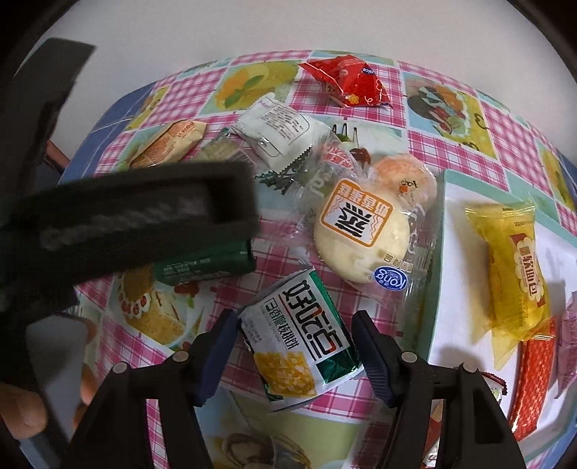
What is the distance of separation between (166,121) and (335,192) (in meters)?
0.286

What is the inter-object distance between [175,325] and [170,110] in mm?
302

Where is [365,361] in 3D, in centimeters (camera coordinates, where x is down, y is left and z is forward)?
(4.8, -3.3, 8.8)

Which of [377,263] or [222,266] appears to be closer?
[377,263]

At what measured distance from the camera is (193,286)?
0.152m

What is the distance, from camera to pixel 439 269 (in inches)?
4.01

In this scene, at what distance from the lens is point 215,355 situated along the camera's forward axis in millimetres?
80

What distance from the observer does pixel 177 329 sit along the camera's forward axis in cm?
14.3

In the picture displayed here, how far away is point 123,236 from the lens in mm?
36

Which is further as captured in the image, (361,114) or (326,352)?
(361,114)

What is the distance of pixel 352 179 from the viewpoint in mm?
102

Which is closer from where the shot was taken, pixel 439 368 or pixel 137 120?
pixel 439 368

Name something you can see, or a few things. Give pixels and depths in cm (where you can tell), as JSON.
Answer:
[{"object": "yellow bread packet", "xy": [512, 267]}, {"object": "corn snack packet", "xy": [299, 343], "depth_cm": 10.3}, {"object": "round bun", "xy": [361, 231], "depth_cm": 10.0}, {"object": "white tray", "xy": [447, 260], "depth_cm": 12.8}, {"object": "red packet", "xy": [533, 379]}]

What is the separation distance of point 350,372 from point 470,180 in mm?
154

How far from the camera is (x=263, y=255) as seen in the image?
15.2 centimetres

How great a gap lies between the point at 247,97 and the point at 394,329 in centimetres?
27.9

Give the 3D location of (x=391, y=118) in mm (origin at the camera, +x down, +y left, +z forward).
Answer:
(-136, -99, 177)

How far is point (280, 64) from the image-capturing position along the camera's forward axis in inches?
8.76
